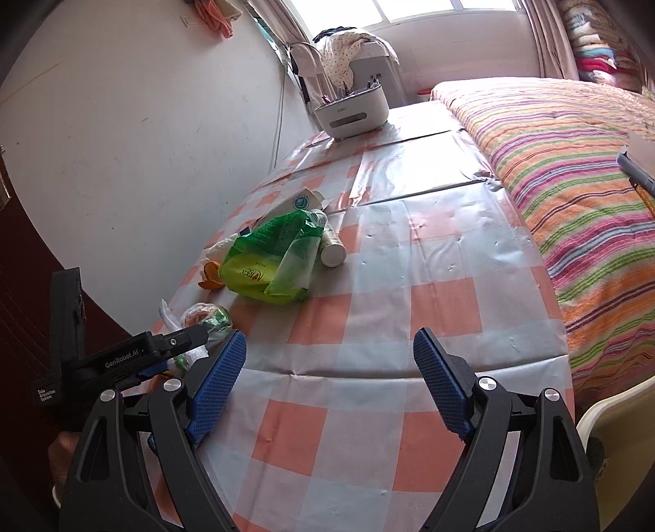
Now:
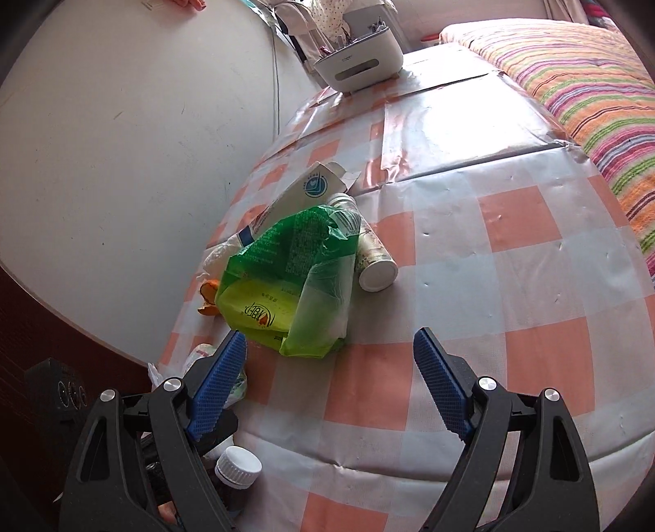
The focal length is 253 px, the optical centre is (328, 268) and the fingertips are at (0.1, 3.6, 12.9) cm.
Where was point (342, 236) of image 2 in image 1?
[313, 225]
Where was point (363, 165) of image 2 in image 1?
[338, 195]
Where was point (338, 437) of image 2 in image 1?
[295, 353]
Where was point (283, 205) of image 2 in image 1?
[277, 213]
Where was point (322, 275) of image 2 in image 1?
[298, 245]
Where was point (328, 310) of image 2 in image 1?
[298, 268]
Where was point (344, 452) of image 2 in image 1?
[299, 363]
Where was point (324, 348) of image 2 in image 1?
[293, 291]
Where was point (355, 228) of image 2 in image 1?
[322, 223]
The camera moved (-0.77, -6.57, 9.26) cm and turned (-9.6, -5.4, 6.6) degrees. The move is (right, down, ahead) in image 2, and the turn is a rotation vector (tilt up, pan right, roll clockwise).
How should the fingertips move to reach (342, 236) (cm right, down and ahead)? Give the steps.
Match in image 1: (313, 225)
Lens distortion: small
Corrected for the turn = (313, 225) rotated by (9.6, 5.4, -6.6) degrees = (329, 181)
Shift in y = 181 - 236 = -55 px
Pixels from centre = 181 - 268 = -87 px
Depth = (focal length * move down - pixels from centre * move ahead) / shift = (253 * (-6.57) - (-87) * 9.26) / (-55) = (-1662.21 - (-805.62)) / (-55) = -856.59 / (-55) = 15.6 cm
Right of the camera = (x - centre x) * depth / focal length = (342 - 328) * 15.6 / 253 = 0.9 cm
Down from the camera = (y - centre y) * depth / focal length = (236 - 268) * 15.6 / 253 = -2.0 cm
From the fingertips = (right, down, depth) - fingertips = (0.9, -2.0, 15.6) - (0.1, 3.6, 12.9) = (0.8, -5.6, 2.7) cm
Would the fingertips close on that exact spot? no
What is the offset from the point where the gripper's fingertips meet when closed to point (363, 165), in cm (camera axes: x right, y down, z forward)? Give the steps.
Match in image 1: (338, 195)
Lens distortion: too large to triangulate
Depth by eye ≈ 28.7 cm
Right of the camera ≈ 4.2 cm
Down from the camera ≈ -12.5 cm
From the fingertips = (right, down, depth) - fingertips = (4.2, -12.5, 28.7) - (0.1, 3.6, 12.9) = (4.1, -16.1, 15.8) cm
Would the fingertips close on that exact spot? no
